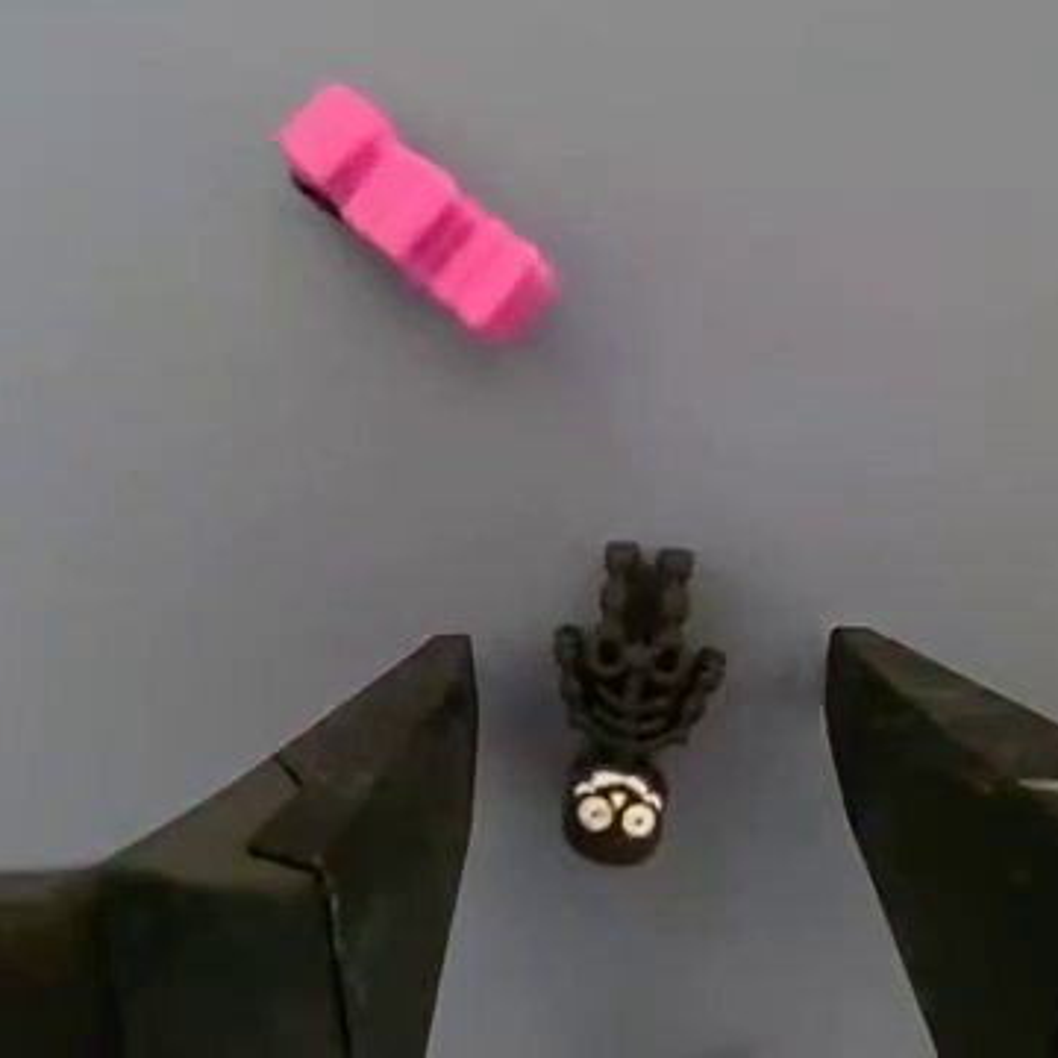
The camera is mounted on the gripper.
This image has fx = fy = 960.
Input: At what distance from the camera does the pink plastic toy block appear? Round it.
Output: ~4 inches
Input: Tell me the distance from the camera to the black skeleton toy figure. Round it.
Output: ~4 inches
